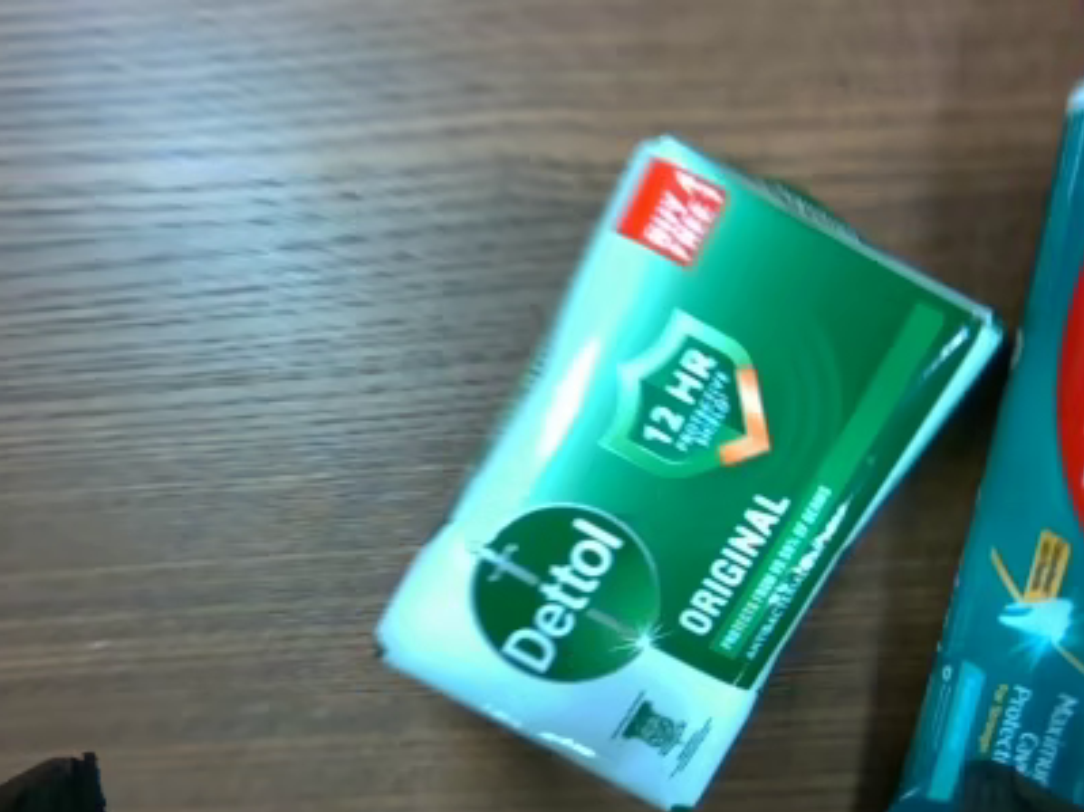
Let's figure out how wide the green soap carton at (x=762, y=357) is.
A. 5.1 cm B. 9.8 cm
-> A. 5.1 cm
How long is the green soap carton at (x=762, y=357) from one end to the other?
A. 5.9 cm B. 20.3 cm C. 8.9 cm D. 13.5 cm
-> C. 8.9 cm
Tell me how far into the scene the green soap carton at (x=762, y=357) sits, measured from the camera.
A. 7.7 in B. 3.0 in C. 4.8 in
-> C. 4.8 in
